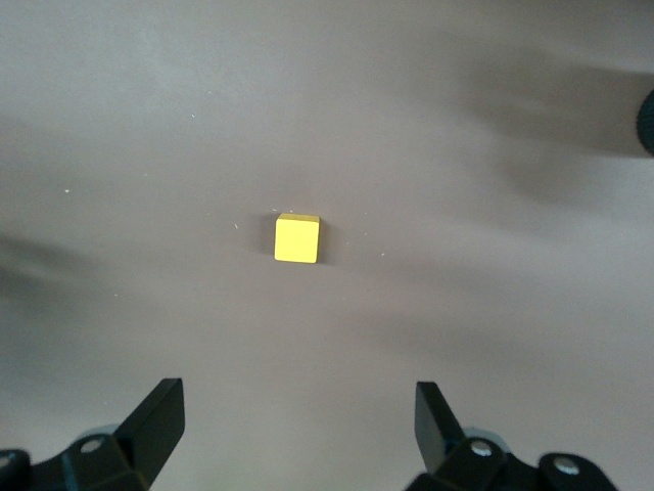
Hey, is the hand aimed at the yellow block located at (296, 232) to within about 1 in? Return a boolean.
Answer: false
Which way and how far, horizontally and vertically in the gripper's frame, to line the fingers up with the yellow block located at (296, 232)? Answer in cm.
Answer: left: 2.5 cm, up: 4.1 cm
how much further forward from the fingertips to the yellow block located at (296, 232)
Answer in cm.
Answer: ~30.6 cm
